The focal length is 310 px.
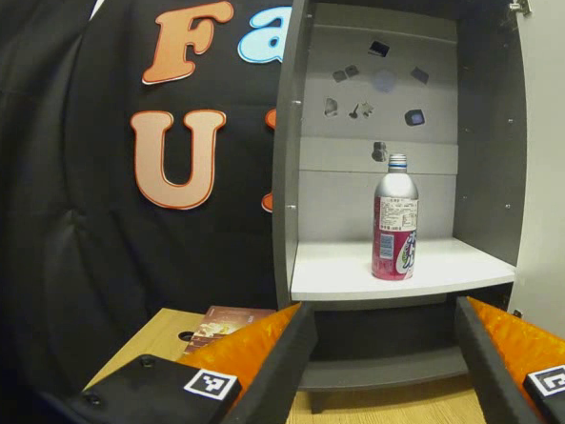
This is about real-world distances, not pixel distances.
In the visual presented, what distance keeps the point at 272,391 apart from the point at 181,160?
828mm

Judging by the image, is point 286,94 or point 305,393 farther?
point 305,393

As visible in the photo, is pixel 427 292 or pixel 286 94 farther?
pixel 427 292

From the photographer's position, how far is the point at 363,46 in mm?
580

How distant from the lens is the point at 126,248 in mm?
916

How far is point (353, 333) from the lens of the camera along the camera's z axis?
22.66 inches

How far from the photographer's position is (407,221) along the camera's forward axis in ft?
1.28

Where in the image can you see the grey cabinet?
(292, 135)

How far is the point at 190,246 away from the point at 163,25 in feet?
2.59

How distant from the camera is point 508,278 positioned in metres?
0.36

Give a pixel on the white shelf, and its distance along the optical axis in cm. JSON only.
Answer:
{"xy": [345, 279], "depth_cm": 42.5}

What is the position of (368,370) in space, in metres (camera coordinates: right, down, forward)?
(0.118, 0.313, 0.447)

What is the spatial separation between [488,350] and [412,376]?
414 mm

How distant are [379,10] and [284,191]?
1.955 ft

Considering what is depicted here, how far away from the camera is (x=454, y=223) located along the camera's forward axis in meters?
0.62

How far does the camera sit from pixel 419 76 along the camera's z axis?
1.890 feet

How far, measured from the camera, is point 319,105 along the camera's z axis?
24.14 inches

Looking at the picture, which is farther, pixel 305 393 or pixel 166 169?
pixel 166 169

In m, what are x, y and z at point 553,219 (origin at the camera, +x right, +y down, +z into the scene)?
(0.336, 0.026, 0.276)
